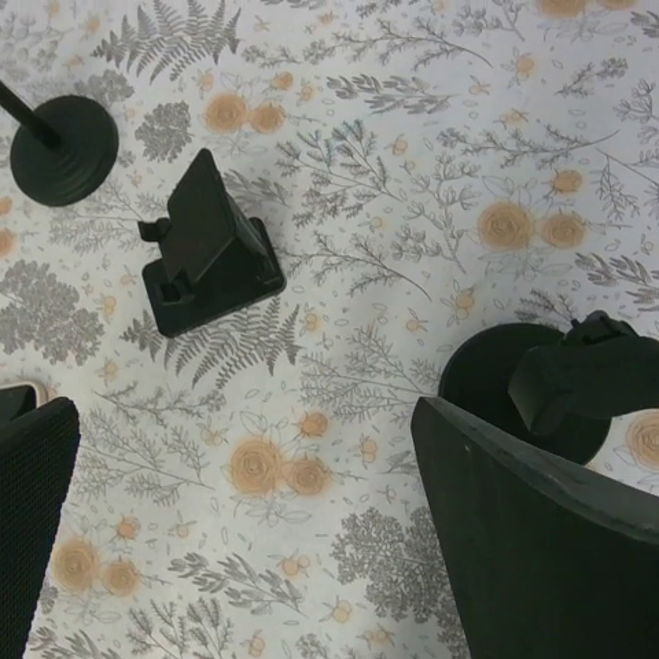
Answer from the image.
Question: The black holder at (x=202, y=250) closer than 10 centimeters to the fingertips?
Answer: No

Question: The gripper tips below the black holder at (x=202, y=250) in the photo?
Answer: Yes

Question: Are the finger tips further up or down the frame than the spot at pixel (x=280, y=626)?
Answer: Up

